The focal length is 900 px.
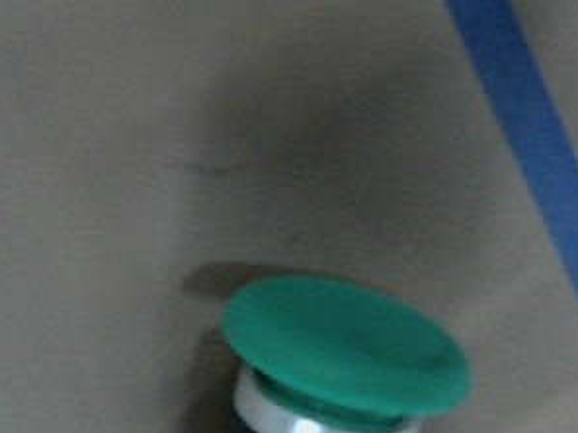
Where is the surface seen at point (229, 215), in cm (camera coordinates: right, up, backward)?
(-1.0, 0.0, -15.2)

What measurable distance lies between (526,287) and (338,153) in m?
0.043

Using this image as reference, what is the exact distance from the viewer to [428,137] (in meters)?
0.156

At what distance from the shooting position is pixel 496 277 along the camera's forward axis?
165mm

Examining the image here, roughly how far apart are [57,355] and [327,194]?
53 millimetres

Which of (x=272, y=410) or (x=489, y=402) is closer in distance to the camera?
(x=272, y=410)

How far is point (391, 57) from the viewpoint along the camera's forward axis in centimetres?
15.1

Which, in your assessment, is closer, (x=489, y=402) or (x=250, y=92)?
(x=250, y=92)

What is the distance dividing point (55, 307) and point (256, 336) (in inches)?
1.38

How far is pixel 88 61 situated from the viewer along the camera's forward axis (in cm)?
14.1

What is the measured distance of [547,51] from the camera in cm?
15.7

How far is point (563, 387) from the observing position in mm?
173

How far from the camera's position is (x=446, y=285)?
0.163 m

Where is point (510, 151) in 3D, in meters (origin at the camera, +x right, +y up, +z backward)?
(0.038, 0.011, -0.160)

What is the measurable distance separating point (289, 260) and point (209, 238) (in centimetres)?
1.5

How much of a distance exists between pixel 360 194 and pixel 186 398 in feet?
0.154

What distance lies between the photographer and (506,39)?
155mm

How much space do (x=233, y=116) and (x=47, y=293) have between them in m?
0.043

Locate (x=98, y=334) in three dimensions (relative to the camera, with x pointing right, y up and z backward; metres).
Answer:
(-0.032, -0.020, -0.152)

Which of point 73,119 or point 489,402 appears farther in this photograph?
point 489,402

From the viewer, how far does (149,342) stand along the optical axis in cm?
15.4
